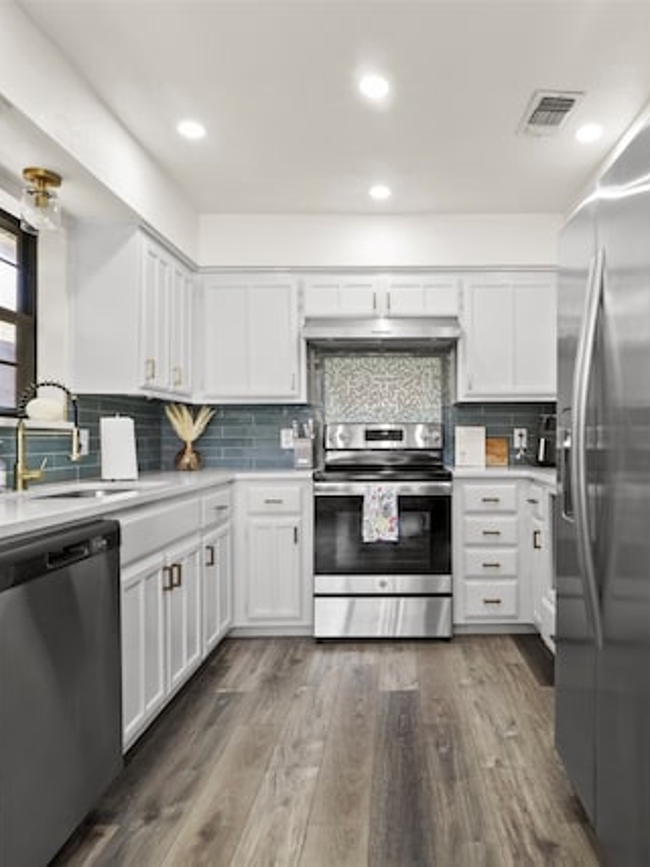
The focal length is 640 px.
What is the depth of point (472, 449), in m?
4.207
